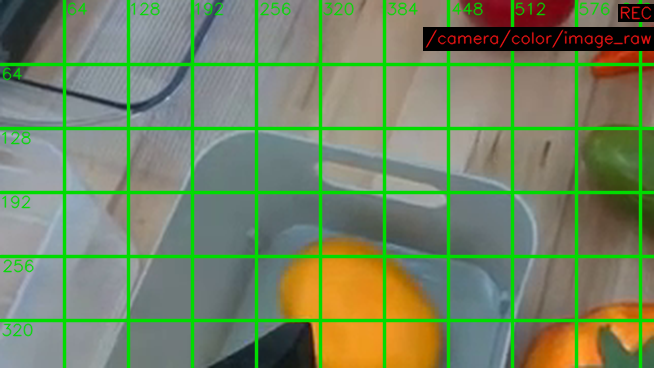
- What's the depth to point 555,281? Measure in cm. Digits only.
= 30.2
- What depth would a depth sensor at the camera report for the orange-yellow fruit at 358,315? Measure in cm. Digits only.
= 25.7
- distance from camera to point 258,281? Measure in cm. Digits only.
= 32.7
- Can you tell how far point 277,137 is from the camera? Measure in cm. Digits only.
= 27.1
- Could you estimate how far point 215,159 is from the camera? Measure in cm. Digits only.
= 27.7
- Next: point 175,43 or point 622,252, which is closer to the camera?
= point 622,252
